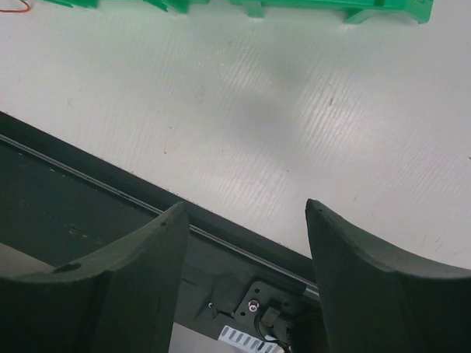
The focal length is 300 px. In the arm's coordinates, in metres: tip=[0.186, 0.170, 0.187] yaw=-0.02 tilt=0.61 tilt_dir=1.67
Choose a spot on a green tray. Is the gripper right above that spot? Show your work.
Green tray: at (360, 3)
Where the gripper would land: (262, 140)
Gap right in the image: about 0.070 m
Gap up in the image: about 0.112 m
Image right, in the arm's axes = (cos(yaw), sin(yaw)) = (cos(-0.02), sin(-0.02)) = (1.000, -0.020)
Image up, in the arm's axes = (-sin(yaw), cos(yaw)) = (0.020, 1.000)
Move = gap right * image right + gap up * image up = 0.070 * (1.000, -0.020) + 0.112 * (0.020, 1.000) = (0.072, 0.111) m
Goal = tip + move = (0.186, 0.170) + (0.072, 0.111) = (0.258, 0.281) m
Length of the move = sqrt(0.072^2 + 0.111^2) = 0.132 m
Lined up (within 0.02 m)? 0.132 >= 0.02, so no
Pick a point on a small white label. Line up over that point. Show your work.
Small white label: at (232, 337)
Where the gripper would land: (262, 140)
Gap right in the image: about -0.038 m
Gap up in the image: about -0.261 m
Image right, in the arm's axes = (cos(yaw), sin(yaw)) = (cos(-0.02), sin(-0.02)) = (1.000, -0.020)
Image up, in the arm's axes = (-sin(yaw), cos(yaw)) = (0.020, 1.000)
Move = gap right * image right + gap up * image up = -0.038 * (1.000, -0.020) + (-0.261) * (0.020, 1.000) = (-0.043, -0.260) m
Goal = tip + move = (0.186, 0.170) + (-0.043, -0.260) = (0.143, -0.090) m
Length of the move = sqrt((-0.043)^2 + (-0.260)^2) = 0.264 m
Lined up already (within 0.02 m)? 0.264 >= 0.02, so no
